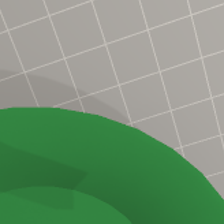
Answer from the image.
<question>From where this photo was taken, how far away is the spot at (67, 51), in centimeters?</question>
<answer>Around 15.8 centimeters.</answer>
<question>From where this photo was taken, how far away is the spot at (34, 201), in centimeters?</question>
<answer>Around 17.0 centimeters.</answer>
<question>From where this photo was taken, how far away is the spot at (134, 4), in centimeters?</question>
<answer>Around 15.4 centimeters.</answer>
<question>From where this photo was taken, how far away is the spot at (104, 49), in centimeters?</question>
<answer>Around 15.8 centimeters.</answer>
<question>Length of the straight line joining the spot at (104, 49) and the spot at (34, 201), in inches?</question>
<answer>Around 2.4 inches.</answer>
